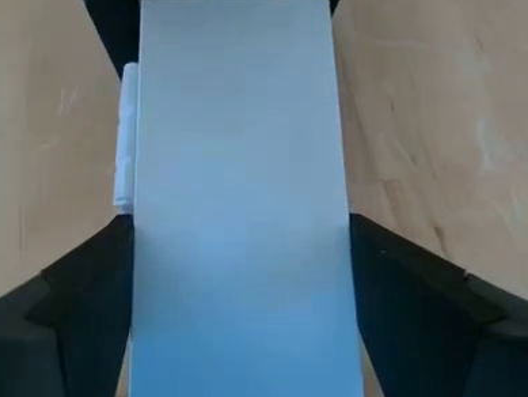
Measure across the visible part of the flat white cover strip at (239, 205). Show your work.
True span ≈ 4.7 cm
Edge pixels: (133, 207), (346, 203)
Apparent span = √((346 - 133)² + (207 - 203)²) = 213 px
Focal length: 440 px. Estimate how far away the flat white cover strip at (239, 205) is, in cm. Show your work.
Depth = focal length × true span / apparent span = 440 × 4.7 / 213 = 9.7 cm
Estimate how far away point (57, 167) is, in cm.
15.2
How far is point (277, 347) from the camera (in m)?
0.090
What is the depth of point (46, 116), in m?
0.159
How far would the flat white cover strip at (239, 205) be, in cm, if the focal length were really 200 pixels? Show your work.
Depth = focal length × true span / apparent span = 200 × 4.7 / 213 = 4.4 cm
